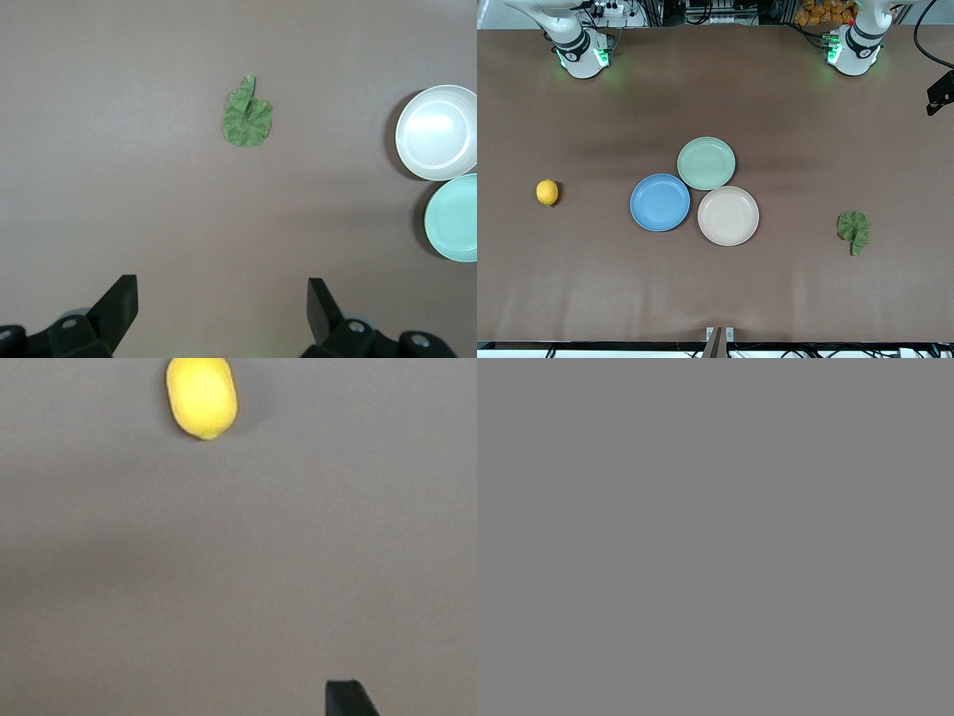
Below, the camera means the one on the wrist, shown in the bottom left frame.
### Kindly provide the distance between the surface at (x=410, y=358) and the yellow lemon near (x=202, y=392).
Around 20.6 cm

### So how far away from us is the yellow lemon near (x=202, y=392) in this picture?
Around 58.5 cm

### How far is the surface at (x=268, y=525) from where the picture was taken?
Around 68.3 cm

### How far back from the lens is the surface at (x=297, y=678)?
Around 72.8 cm

